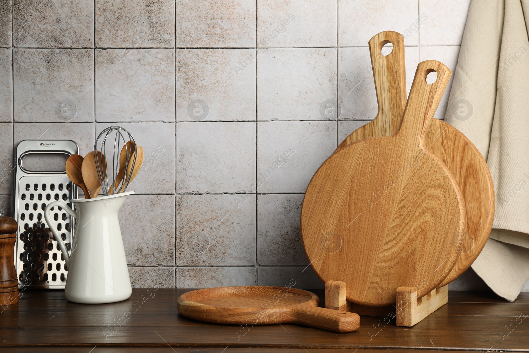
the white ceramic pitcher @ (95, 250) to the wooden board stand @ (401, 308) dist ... 44 cm
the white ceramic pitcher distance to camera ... 85 cm
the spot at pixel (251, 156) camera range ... 98 cm
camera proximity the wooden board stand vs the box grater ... the wooden board stand
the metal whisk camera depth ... 97 cm
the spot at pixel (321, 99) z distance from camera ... 97 cm
